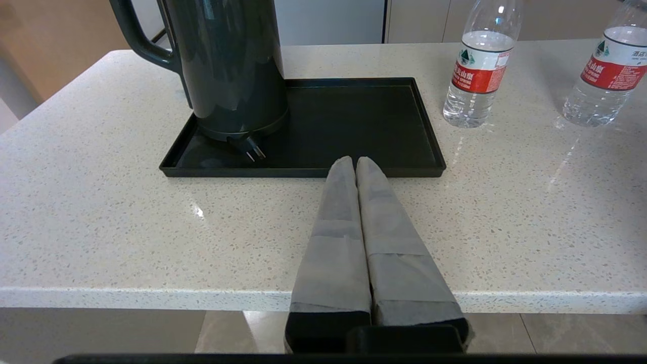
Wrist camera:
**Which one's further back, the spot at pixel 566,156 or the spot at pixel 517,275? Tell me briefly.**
Probably the spot at pixel 566,156.

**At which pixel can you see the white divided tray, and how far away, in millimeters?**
I don't see a white divided tray.

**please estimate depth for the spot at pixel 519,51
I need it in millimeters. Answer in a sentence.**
The depth is 660 mm.

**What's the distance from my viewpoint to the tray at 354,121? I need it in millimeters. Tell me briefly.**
About 492 mm from the camera.

